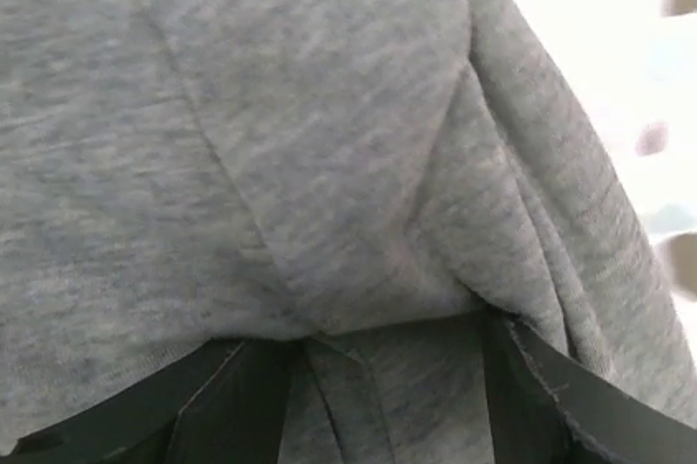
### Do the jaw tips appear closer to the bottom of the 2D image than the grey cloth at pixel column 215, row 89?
Yes.

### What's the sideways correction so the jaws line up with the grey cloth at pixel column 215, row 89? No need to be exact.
It comes to 0.03 m left.

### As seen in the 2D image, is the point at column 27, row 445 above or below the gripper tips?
In the 2D image, the point at column 27, row 445 is below the gripper tips.

